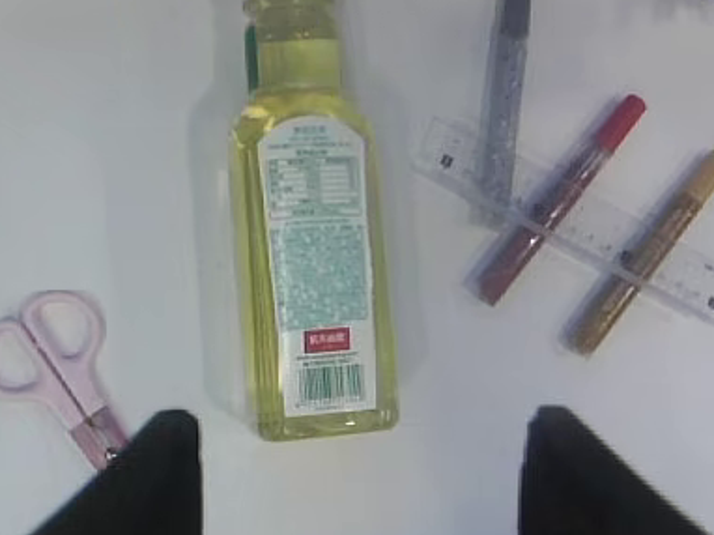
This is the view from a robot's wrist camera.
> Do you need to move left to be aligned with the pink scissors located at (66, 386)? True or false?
true
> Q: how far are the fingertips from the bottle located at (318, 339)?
about 240 millimeters
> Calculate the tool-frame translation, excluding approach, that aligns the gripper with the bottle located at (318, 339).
left 15 millimeters, down 96 millimeters
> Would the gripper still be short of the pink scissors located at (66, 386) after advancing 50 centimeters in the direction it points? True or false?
false
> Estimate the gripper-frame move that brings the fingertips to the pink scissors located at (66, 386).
left 124 millimeters, down 131 millimeters, forward 242 millimeters
